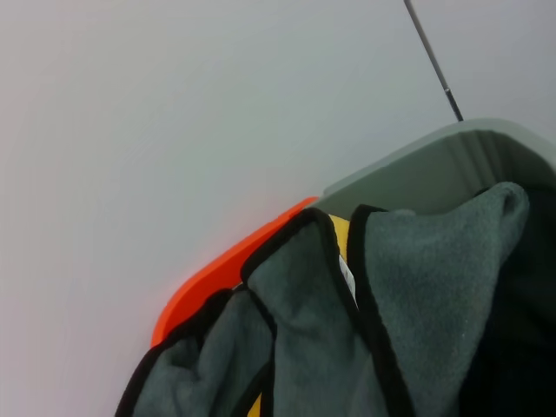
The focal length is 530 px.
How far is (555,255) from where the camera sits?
0.236 m

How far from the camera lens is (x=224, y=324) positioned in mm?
312

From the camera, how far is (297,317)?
30.2 cm

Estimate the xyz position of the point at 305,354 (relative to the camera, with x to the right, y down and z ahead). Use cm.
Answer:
(1.8, 7.9, 29.2)

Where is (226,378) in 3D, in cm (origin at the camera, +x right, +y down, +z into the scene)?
(-2.6, 9.5, 30.3)

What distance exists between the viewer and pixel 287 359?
0.299 metres

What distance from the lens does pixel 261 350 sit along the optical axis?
1.031 feet

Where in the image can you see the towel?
(417,287)

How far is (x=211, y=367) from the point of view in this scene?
0.297 meters

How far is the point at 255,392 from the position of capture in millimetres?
306

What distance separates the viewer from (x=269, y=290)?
0.311m
